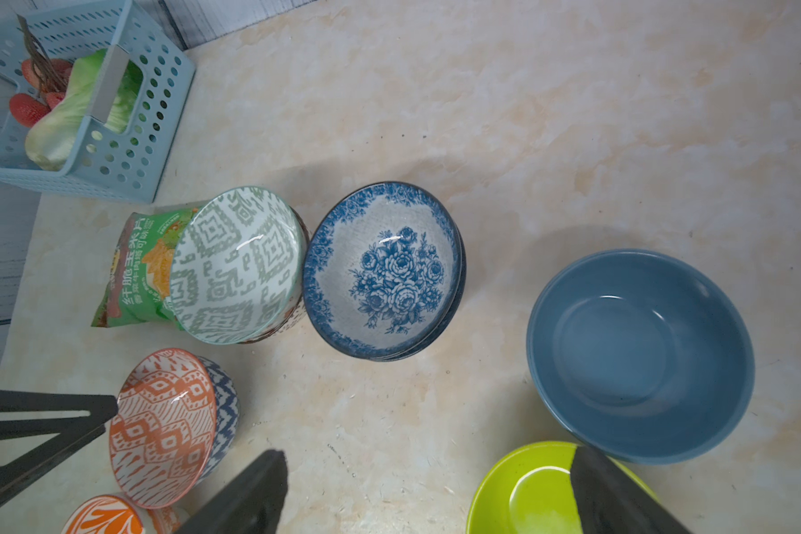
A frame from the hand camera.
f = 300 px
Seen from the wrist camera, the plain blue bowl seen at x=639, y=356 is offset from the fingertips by 145 mm to the right.
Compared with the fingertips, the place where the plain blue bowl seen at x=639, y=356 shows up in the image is higher.
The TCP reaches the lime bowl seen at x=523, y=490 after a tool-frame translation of 66 mm to the right, 124 mm down and 61 mm forward.
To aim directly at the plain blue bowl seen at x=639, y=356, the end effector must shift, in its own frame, down.
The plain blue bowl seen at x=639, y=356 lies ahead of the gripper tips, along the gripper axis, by 100 mm.
